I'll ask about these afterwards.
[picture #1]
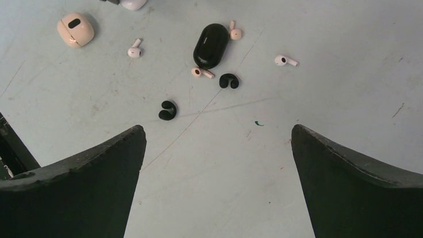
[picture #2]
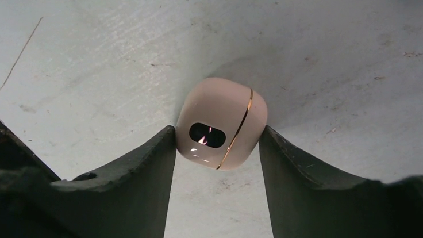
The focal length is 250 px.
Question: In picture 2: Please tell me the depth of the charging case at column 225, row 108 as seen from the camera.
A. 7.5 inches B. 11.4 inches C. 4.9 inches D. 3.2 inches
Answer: C

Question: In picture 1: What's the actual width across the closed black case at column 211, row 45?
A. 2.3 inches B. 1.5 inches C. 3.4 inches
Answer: B

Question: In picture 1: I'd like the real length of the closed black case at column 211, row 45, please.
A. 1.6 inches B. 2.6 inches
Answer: B

